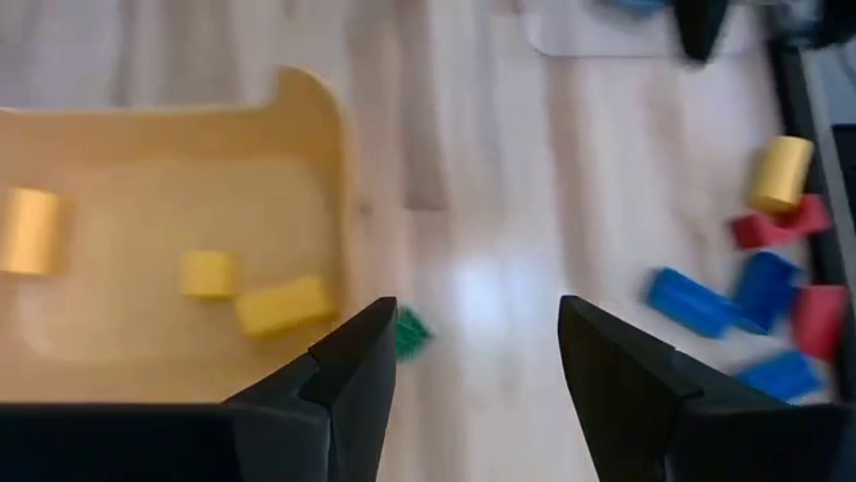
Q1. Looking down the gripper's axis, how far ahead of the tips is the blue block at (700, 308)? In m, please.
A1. Approximately 0.208 meters.

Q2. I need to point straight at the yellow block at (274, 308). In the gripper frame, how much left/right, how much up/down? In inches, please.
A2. Left by 4.9 inches / down by 3.8 inches.

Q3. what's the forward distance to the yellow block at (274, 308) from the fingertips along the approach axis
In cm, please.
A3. Approximately 17.4 centimeters.

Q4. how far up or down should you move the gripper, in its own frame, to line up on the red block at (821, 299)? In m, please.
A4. Down by 0.112 meters.

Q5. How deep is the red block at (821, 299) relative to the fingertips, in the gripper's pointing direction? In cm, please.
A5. Approximately 21.8 centimeters.

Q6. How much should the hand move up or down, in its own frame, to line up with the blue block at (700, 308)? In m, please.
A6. Down by 0.115 meters.

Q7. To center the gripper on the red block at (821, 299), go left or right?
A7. Right.

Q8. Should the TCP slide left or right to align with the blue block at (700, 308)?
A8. Right.

